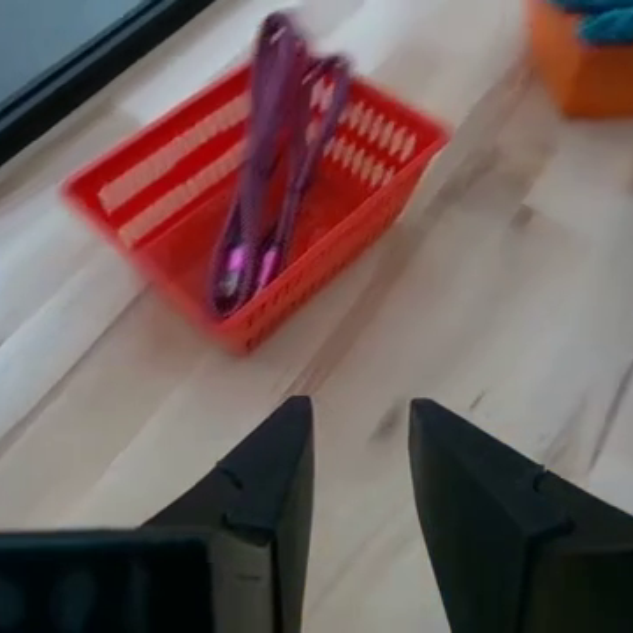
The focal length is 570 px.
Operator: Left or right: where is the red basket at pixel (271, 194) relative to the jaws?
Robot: left
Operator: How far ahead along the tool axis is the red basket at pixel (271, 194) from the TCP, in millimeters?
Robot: 188
